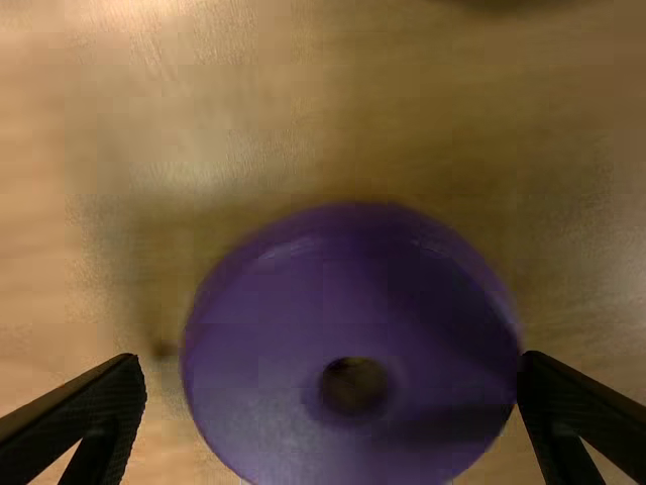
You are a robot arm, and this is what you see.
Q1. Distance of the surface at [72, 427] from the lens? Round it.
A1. 6 centimetres

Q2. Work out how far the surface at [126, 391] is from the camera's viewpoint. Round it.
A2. 8 centimetres

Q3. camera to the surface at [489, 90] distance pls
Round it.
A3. 8 centimetres

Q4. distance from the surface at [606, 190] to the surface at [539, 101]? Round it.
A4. 3 centimetres

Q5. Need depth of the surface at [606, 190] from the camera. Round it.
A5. 9 centimetres

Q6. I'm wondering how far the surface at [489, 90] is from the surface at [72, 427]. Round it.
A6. 10 centimetres

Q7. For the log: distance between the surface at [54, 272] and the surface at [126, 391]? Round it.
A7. 4 centimetres

